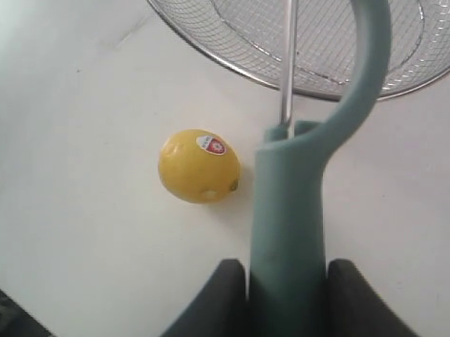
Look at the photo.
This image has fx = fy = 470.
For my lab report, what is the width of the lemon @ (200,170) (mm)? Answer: Roughly 60 mm.
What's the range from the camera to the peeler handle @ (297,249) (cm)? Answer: Roughly 11.1 cm.
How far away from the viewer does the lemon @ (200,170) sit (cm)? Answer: Roughly 33.5 cm.
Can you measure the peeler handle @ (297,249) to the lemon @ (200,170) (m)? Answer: Roughly 0.234 m.
